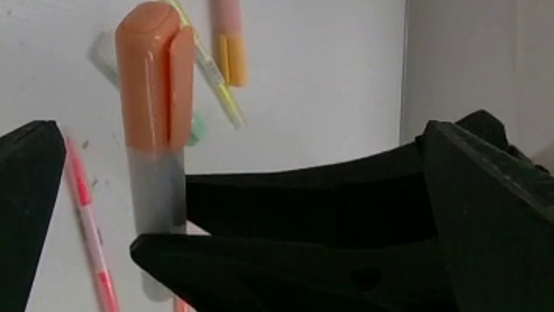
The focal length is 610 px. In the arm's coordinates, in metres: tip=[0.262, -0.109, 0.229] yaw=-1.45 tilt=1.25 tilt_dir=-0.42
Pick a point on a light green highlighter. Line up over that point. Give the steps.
Light green highlighter: at (102, 53)
Going straight down, the gripper lands at: (122, 129)
Gap right in the image ≈ 0.157 m (measured parallel to the ground, though from here the point appears left of the landing spot)
Gap up in the image ≈ 0.041 m
Image right, in the arm's axes = (cos(yaw), sin(yaw)) = (cos(-1.45), sin(-1.45)) = (0.121, -0.993)
Image up, in the arm's axes = (-sin(yaw), cos(yaw)) = (0.993, 0.121)
Move = gap right · image right + gap up · image up = 0.157 · (0.121, -0.993) + 0.041 · (0.993, 0.121) = (0.060, -0.151) m
Goal = tip + move = (0.262, -0.109) + (0.060, -0.151) = (0.322, -0.260) m
Length of the move = √(0.060² + (-0.151)²) = 0.162 m
Lined up already (within 0.02 m)? 0.162 ≥ 0.02, so no
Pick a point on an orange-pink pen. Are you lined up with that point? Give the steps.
Orange-pink pen: at (155, 49)
Going straight down, the gripper lands at: (122, 129)
Gap right in the image ≈ -0.003 m
Gap up in the image ≈ 0.022 m
Image right, in the arm's axes = (cos(yaw), sin(yaw)) = (cos(-1.45), sin(-1.45)) = (0.121, -0.993)
Image up, in the arm's axes = (-sin(yaw), cos(yaw)) = (0.993, 0.121)
Move = gap right · image right + gap up · image up = -0.003 · (0.121, -0.993) + 0.022 · (0.993, 0.121) = (0.021, 0.006) m
Goal = tip + move = (0.262, -0.109) + (0.021, 0.006) = (0.283, -0.103) m
Length of the move = √(0.021² + 0.006²) = 0.022 m
Lined up (within 0.02 m)? 0.022 ≥ 0.02, so no
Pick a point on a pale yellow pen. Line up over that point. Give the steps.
Pale yellow pen: at (237, 119)
Going straight down, the gripper lands at: (122, 129)
Gap right in the image ≈ 0.312 m
Gap up in the image ≈ -0.007 m
Image right, in the arm's axes = (cos(yaw), sin(yaw)) = (cos(-1.45), sin(-1.45)) = (0.121, -0.993)
Image up, in the arm's axes = (-sin(yaw), cos(yaw)) = (0.993, 0.121)
Move = gap right · image right + gap up · image up = 0.312 · (0.121, -0.993) + (-0.007) · (0.993, 0.121) = (0.031, -0.311) m
Goal = tip + move = (0.262, -0.109) + (0.031, -0.311) = (0.293, -0.420) m
Length of the move = √(0.031² + (-0.311)²) = 0.313 m
Lined up already (within 0.02 m)? 0.313 ≥ 0.02, so no
